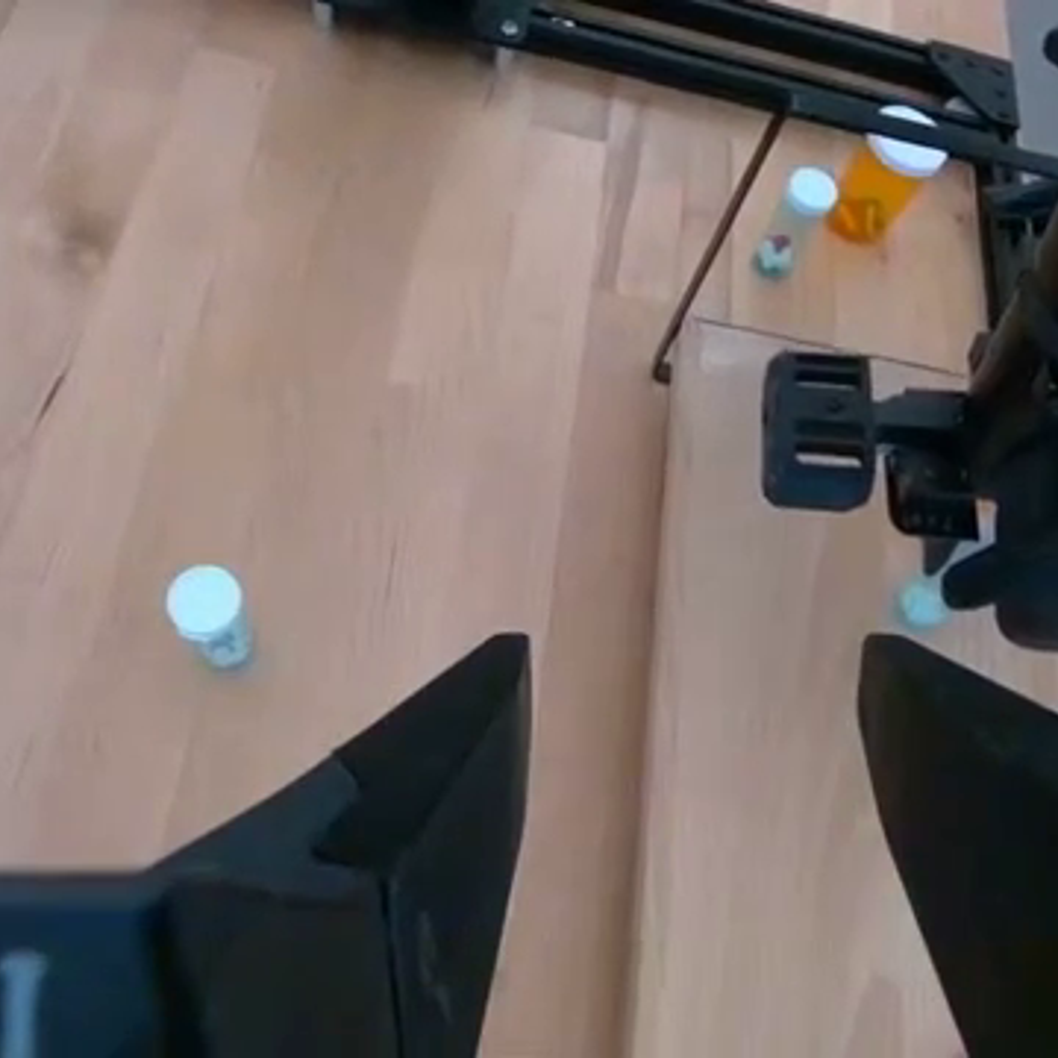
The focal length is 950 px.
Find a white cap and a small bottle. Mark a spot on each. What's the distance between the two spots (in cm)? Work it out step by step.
White cap: at (204, 589), depth ≈ 35.0 cm
Small bottle: at (806, 204), depth ≈ 49.5 cm
Gap in the image plane ≈ 31.9 cm
Depth gap = 49.5 - 35.0 = 14.5 cm
Total distance = √(gap in the image plane² + depth gap²) = √(31.9² + 14.5²) = 35.0 cm
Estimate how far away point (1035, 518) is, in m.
0.266
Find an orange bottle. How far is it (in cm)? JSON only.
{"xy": [889, 166], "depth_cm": 52.8}
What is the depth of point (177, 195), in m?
0.486
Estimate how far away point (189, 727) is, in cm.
38.6
